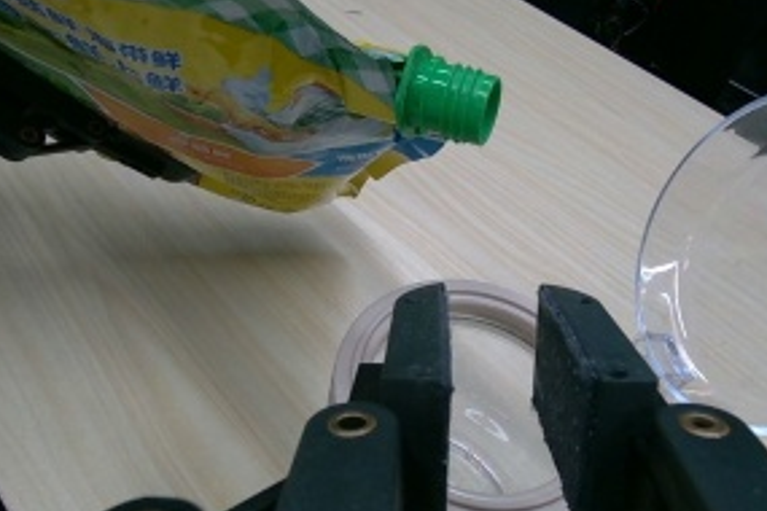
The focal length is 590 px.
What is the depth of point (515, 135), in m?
0.441
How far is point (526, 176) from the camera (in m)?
0.406
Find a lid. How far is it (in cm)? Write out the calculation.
Pixel: (448, 100)
Edge pixels: (439, 132), (456, 64)
Size in the image = sqrt((456 - 439)^2 + (132 - 64)^2) = 70 px
Physical size: about 1.4 cm
Distance = focal length * physical size / size in the image = 590 * 1.4 / 70 = 11.8 cm
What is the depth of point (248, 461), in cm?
22.8
